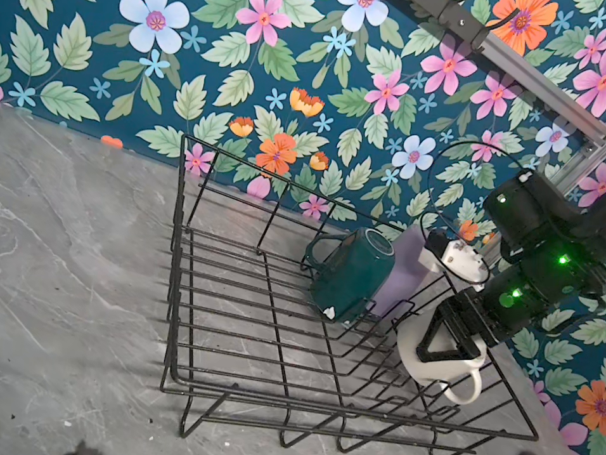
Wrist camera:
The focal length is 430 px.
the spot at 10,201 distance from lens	0.47 m
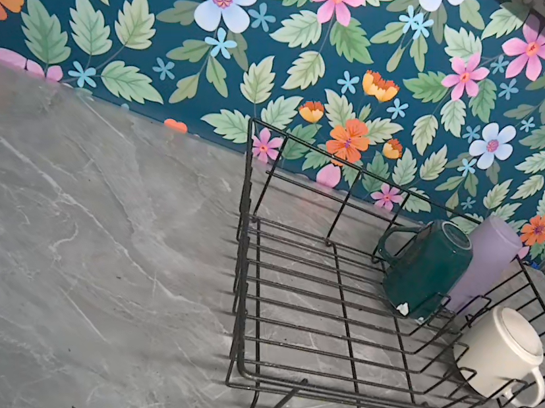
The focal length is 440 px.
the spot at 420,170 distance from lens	0.78 m
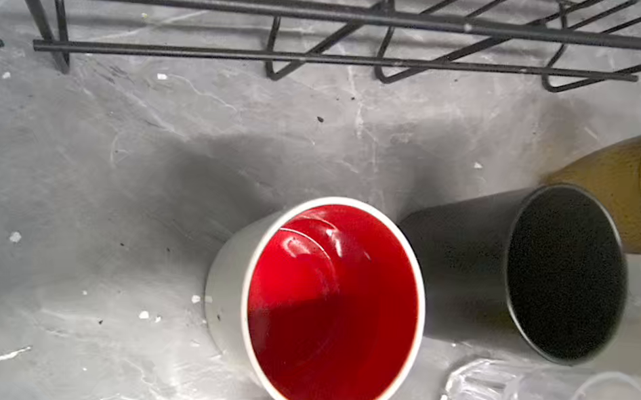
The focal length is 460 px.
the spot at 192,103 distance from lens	0.25 m
